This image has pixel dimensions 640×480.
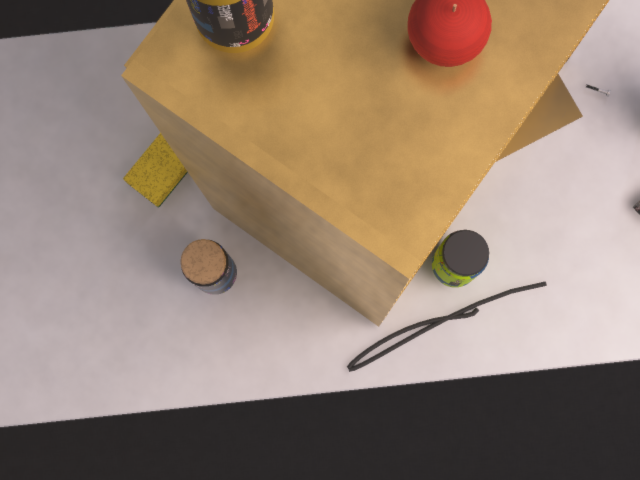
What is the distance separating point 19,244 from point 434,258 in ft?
1.896

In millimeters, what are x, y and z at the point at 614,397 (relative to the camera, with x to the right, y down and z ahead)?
(586, 313, 2034)

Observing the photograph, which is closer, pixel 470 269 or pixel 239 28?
pixel 239 28

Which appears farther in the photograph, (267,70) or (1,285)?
(1,285)

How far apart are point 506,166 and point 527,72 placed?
624 millimetres

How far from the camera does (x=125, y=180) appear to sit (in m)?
1.416

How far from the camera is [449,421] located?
2034 millimetres

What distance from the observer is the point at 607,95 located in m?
1.441

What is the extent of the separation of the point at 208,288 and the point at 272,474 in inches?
31.83

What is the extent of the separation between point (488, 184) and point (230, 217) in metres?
0.364

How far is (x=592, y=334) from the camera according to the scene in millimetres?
1400

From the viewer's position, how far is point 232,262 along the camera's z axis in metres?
1.364

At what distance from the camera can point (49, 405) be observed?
139.9cm

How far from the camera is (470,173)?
80.9 cm

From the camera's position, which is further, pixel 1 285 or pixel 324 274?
pixel 1 285

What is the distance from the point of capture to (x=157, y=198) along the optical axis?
1411mm

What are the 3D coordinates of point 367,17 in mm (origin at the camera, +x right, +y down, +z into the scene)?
(39, -180, 829)
